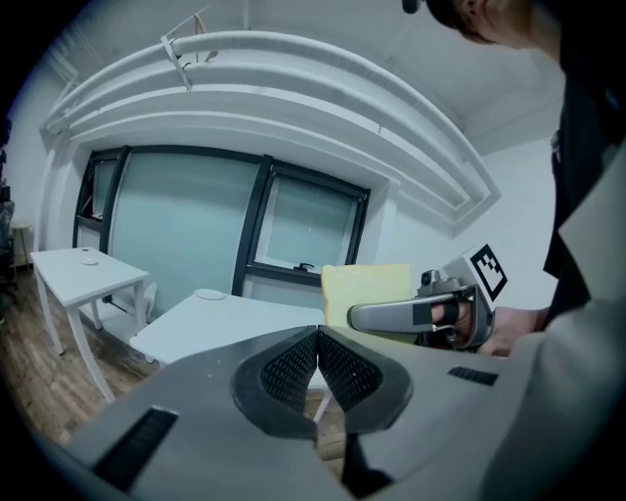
<question>The yellow slice located at column 368, row 288 to the surface at column 354, row 320, how far in millimetres?</question>
<answer>Estimated: 35 millimeters.</answer>
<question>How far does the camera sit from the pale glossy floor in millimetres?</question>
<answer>I can't tell, because I don't see any pale glossy floor.</answer>
